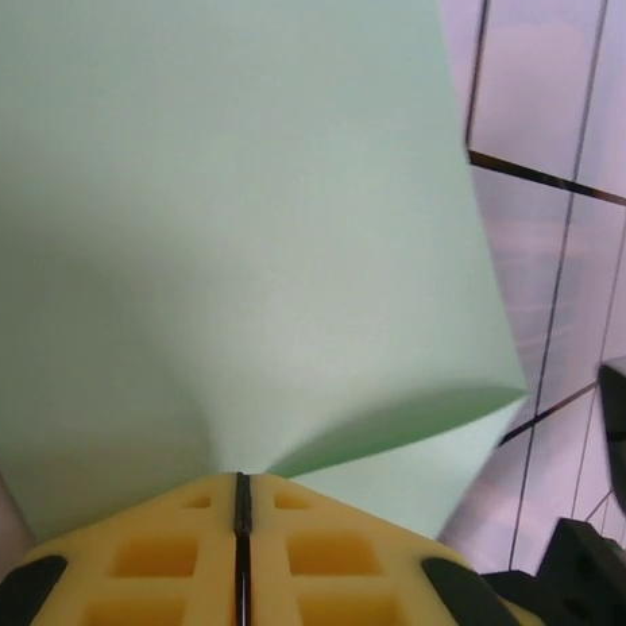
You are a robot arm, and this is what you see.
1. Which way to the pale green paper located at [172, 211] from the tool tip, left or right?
Left
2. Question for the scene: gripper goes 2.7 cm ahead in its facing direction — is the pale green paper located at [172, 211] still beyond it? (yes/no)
No
